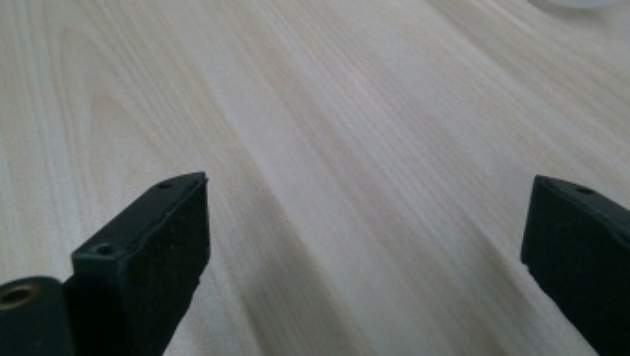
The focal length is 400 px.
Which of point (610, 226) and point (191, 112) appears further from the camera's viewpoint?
point (191, 112)

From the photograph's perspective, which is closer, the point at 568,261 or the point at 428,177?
the point at 568,261

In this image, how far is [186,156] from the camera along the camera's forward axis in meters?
0.137

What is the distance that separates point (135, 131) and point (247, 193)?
50 millimetres

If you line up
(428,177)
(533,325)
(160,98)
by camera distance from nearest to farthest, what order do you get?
(533,325) < (428,177) < (160,98)

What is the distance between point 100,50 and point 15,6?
56mm

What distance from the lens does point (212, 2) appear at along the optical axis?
16.7cm

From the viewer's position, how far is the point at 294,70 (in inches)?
5.80

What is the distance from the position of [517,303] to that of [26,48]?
0.205 metres

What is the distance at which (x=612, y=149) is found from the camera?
0.400 ft

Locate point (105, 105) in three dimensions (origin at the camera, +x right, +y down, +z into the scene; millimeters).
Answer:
(-78, -27, 150)

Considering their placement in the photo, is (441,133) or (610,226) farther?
(441,133)

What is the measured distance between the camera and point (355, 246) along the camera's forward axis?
118 mm

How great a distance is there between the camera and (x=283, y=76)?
0.481ft

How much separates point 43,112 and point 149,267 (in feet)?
0.391

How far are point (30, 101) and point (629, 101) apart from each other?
0.216m

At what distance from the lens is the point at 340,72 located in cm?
14.4

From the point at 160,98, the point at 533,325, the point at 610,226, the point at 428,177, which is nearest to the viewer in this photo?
the point at 610,226

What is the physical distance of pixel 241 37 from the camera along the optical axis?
157mm

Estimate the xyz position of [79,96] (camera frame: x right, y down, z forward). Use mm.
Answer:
(-90, -31, 153)

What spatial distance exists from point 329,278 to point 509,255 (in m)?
0.052

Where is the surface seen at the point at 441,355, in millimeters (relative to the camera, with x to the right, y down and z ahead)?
(33, 46, 104)

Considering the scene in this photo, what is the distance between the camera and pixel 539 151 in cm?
12.4
